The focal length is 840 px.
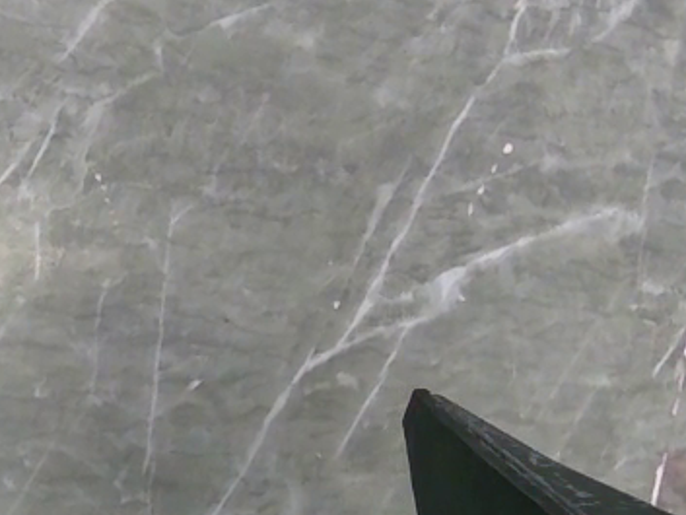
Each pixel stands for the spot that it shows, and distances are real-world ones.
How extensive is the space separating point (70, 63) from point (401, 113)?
128 millimetres

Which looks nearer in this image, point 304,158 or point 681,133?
point 304,158

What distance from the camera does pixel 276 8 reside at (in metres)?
0.32

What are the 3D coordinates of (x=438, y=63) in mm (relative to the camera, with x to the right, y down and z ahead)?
(35, -76, 345)

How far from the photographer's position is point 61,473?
0.29 m

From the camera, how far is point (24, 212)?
28.7 centimetres

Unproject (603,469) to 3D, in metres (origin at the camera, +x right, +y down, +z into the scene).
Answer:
(0.105, 0.088, 0.362)

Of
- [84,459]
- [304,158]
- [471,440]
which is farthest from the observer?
[304,158]

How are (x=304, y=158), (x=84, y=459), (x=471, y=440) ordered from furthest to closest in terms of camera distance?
(x=304, y=158)
(x=84, y=459)
(x=471, y=440)

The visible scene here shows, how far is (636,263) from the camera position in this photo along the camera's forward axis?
372 mm

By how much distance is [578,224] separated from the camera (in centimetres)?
36.3

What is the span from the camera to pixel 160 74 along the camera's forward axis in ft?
1.01

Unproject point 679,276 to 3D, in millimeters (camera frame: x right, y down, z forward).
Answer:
(138, 9, 379)

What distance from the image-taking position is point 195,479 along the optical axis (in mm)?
303

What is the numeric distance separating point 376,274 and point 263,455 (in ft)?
0.27

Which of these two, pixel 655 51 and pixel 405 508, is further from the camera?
pixel 655 51

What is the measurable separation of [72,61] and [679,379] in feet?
0.91

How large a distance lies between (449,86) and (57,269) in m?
0.17

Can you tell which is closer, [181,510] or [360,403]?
[181,510]

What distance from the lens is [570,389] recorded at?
1.176 ft

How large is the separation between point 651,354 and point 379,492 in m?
0.13

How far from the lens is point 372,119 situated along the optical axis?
1.097 ft

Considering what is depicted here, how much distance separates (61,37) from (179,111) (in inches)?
1.97
